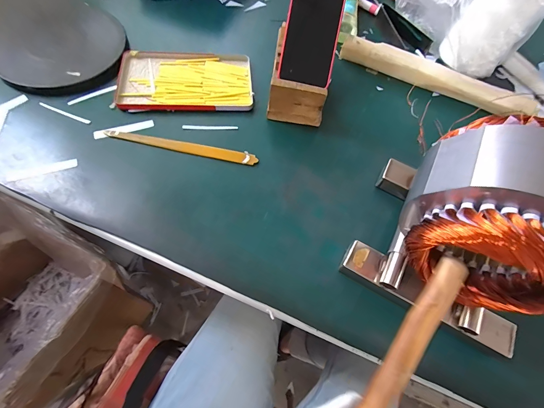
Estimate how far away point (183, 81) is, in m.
0.463
